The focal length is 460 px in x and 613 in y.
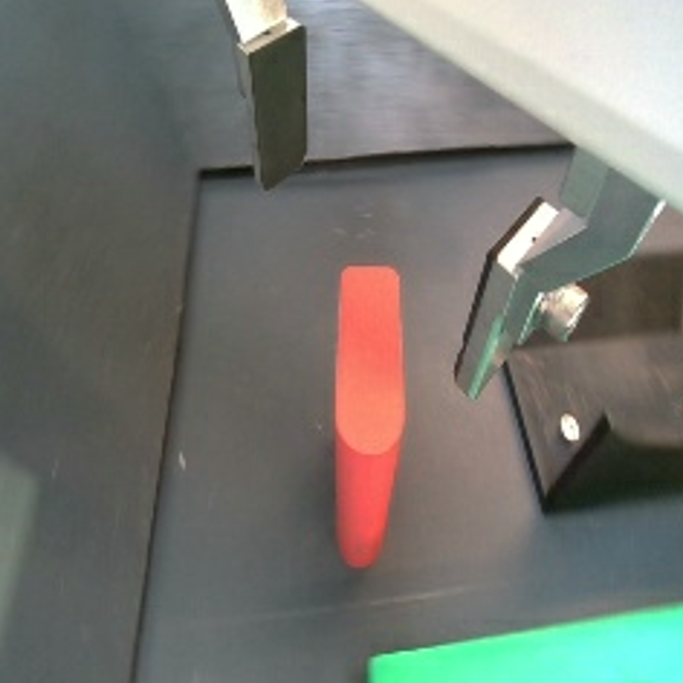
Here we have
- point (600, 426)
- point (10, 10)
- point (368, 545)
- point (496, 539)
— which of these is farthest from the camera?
point (10, 10)

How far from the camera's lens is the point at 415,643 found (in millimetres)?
216

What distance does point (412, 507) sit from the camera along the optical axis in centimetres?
24.5

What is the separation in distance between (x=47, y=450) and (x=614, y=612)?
0.910 feet

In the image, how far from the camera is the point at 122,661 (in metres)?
0.201

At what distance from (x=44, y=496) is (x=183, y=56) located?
0.263 m

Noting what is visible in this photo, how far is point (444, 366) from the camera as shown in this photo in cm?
28.6

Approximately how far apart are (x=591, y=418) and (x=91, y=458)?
0.271 metres

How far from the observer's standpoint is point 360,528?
197mm

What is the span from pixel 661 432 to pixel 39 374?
0.330 meters

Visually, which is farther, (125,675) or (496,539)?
(496,539)

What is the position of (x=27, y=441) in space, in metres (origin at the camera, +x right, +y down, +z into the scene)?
(-0.141, 0.034, 0.200)

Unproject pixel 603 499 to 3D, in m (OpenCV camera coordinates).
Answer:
(0.138, 0.062, 0.238)

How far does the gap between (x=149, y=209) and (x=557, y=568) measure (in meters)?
0.293

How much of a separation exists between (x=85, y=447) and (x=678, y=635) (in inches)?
10.30

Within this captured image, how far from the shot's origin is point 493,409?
0.272m

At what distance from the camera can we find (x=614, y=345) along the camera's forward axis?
284mm

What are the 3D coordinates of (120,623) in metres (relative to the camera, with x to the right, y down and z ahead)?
(-0.101, 0.097, 0.204)

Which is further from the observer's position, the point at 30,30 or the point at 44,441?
the point at 30,30

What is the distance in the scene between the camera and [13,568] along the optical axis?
181 mm

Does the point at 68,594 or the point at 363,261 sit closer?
the point at 68,594

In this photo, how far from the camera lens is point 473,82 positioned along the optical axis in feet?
1.180

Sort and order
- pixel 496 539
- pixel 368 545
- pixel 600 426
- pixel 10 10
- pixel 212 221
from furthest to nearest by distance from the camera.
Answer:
pixel 212 221
pixel 10 10
pixel 496 539
pixel 368 545
pixel 600 426
